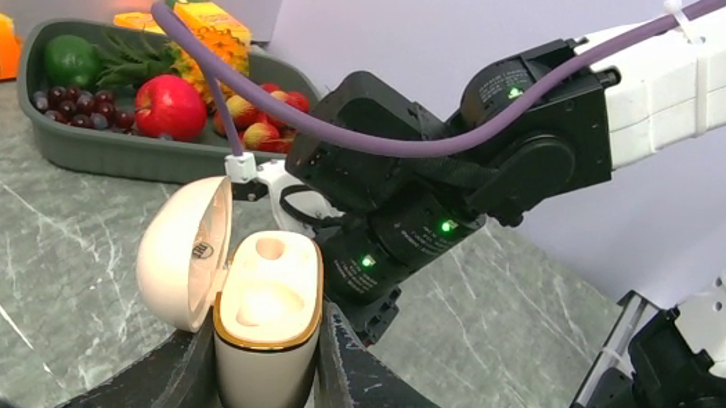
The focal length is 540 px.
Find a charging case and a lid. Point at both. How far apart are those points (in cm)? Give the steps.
Charging case: pixel (263, 295), depth: about 12.2 cm
Lid: pixel (183, 249), depth: about 10.5 cm
Offset in the image plane: about 1.8 cm
Depth offset = 12.2 - 10.5 = 1.7 cm
Distance = sqrt(offset in the image plane^2 + depth offset^2) = sqrt(1.8^2 + 1.7^2) = 2.5 cm
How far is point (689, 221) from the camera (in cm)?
65.3
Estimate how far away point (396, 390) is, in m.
0.086
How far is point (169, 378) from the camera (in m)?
0.090
